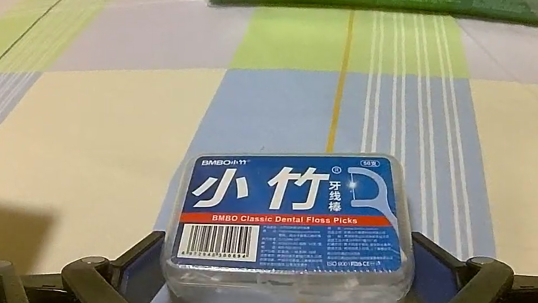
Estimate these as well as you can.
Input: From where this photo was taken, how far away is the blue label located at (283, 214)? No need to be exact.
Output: 14cm
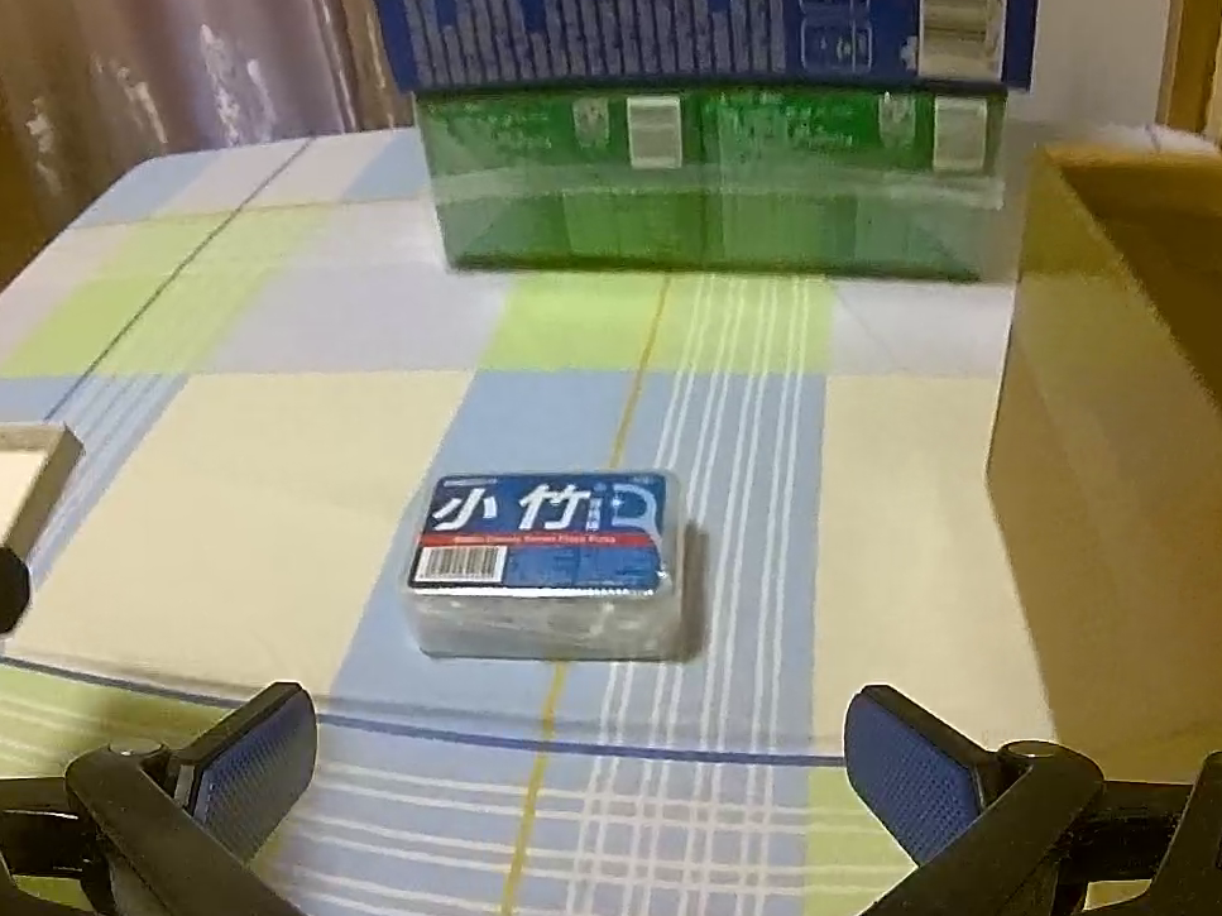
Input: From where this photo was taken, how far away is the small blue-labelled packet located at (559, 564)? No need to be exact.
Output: 27cm
